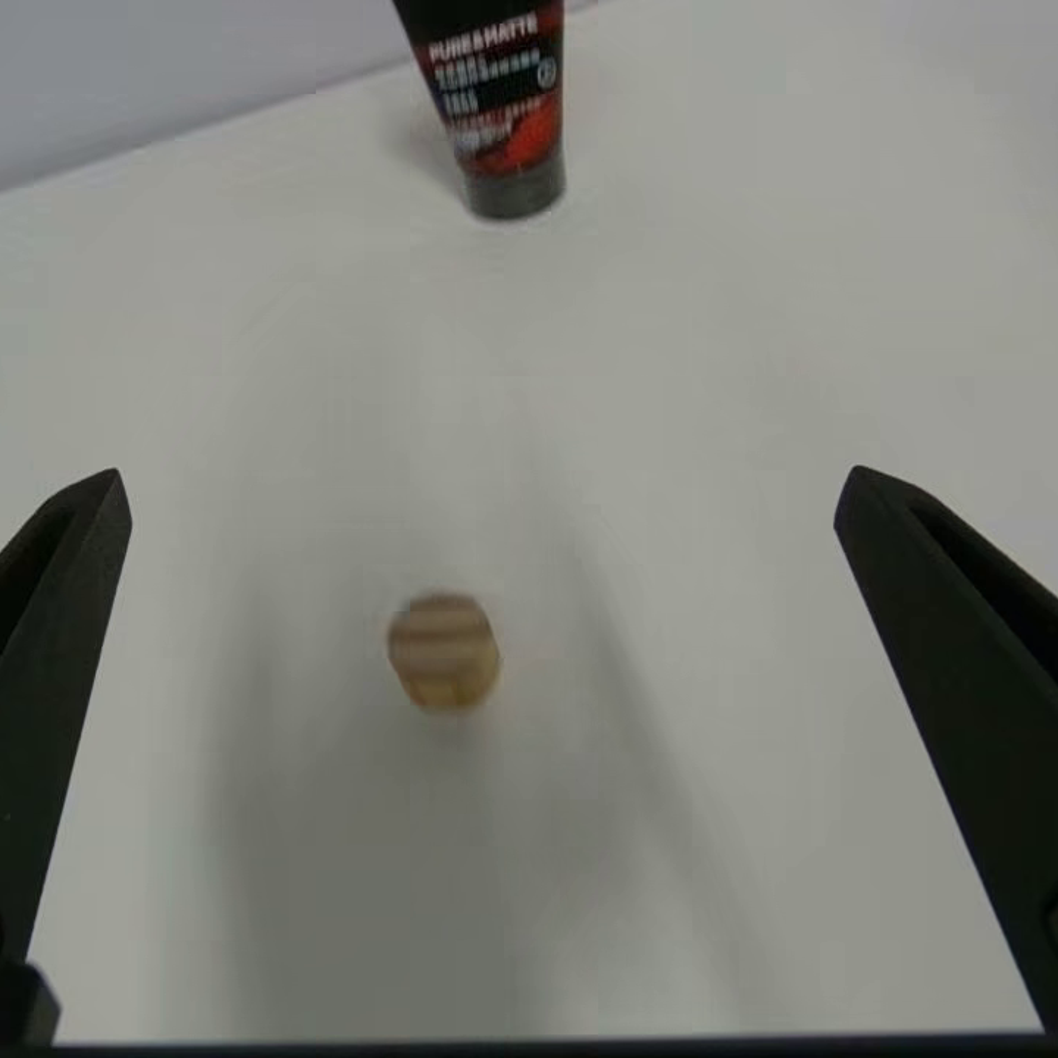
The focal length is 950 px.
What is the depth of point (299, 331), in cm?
42.4
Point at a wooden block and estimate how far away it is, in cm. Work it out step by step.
Pixel: (445, 656)
Edges: (425, 597), (462, 710)
Size in pixels = sqrt((462 - 425)**2 + (710 - 597)**2) = 119 px
Physical size ~ 3.6 cm
Depth = focal length * physical size / size in pixels = 950 * 3.6 / 119 = 28.7 cm
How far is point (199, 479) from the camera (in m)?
0.381
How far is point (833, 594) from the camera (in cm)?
28.6
